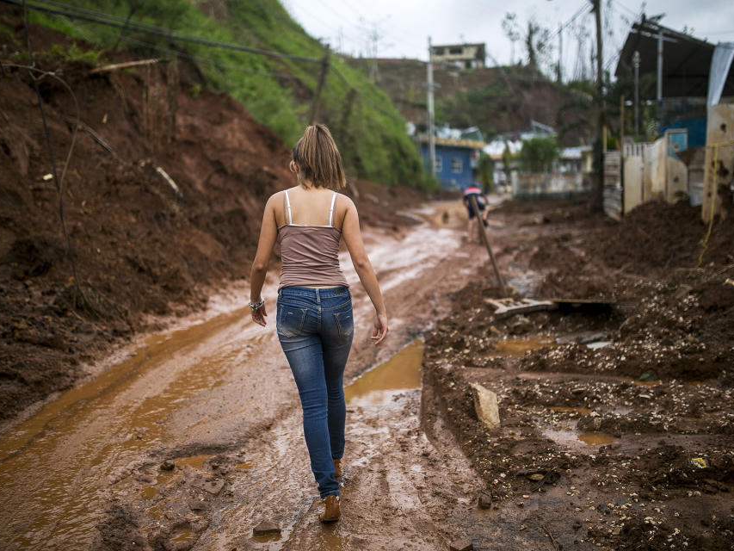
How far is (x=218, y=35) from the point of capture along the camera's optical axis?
59.7ft

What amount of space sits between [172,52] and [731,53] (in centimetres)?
1634

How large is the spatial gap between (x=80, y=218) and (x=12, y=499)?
5.26m

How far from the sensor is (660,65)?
64.3 ft

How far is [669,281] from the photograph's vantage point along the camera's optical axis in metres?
7.04

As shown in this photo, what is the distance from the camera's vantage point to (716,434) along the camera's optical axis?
3298 mm

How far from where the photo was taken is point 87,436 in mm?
3818

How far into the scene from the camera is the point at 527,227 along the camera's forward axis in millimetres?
19479

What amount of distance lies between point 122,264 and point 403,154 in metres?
28.7

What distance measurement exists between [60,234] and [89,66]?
520 centimetres

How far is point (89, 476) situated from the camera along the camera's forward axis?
3258mm

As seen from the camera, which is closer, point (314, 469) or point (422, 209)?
point (314, 469)

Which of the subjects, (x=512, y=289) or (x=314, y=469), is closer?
(x=314, y=469)

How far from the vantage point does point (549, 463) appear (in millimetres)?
3204

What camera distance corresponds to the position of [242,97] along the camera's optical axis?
17.3 metres

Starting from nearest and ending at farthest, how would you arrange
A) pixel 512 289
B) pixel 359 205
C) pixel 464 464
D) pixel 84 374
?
pixel 464 464 → pixel 84 374 → pixel 512 289 → pixel 359 205

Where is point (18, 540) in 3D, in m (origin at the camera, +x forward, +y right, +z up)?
(2.64, -1.70, -1.29)

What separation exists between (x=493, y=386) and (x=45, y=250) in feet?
16.8

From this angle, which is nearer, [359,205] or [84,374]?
[84,374]

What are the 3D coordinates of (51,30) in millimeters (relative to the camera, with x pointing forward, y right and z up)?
(10881, -6354, 4925)

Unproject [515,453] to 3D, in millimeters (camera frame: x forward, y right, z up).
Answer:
(3405, 919, -1104)

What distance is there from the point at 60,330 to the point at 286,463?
3252 millimetres

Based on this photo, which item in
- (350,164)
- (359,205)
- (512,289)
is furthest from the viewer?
(350,164)
